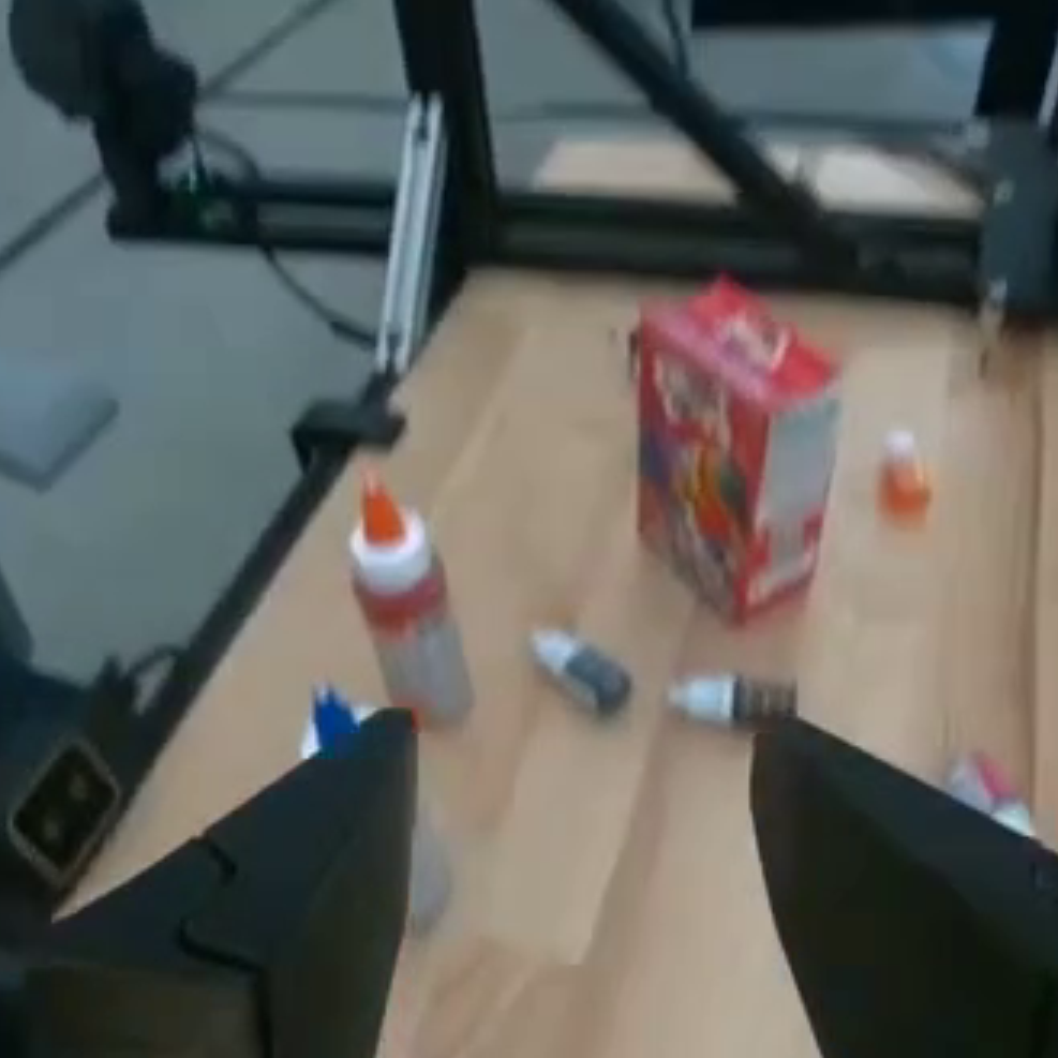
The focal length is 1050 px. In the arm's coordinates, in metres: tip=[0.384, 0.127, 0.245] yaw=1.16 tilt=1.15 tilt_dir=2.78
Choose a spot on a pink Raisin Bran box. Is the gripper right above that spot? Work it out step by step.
Pink Raisin Bran box: pixel (731, 377)
Spot straight below the gripper: below the image
Error right in the image ≈ 0.054 m
Error up in the image ≈ 0.247 m
Image right, in the arm's axes = (cos(yaw), sin(yaw)) = (cos(1.16), sin(1.16)) = (0.399, 0.917)
Image up, in the arm's axes = (-sin(yaw), cos(yaw)) = (-0.917, 0.399)
Move = error right × image right + error up × image up = 0.054 × (0.399, 0.917) + 0.247 × (-0.917, 0.399) = (-0.205, 0.148) m
New position = tip + move = (0.384, 0.127) + (-0.205, 0.148) = (0.179, 0.275) m
Length of the move = √((-0.205)² + 0.148²) = 0.253 m
Lined up (within 0.02 m)? 0.253 ≥ 0.02, so no
